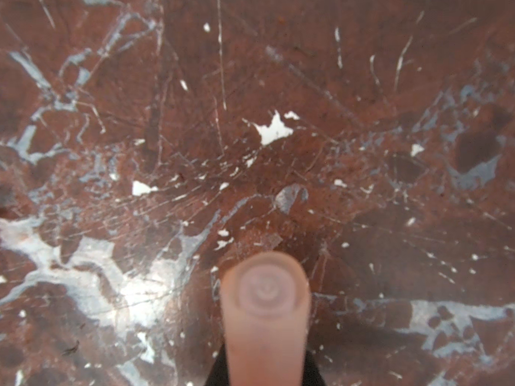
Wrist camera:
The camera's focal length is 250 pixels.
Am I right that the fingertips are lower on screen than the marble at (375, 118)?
yes

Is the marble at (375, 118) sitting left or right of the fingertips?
right

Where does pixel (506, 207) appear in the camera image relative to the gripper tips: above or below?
above

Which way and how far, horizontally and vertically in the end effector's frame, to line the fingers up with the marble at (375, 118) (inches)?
1.6 to the right, then 2.7 up

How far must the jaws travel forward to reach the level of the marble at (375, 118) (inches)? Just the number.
1.1

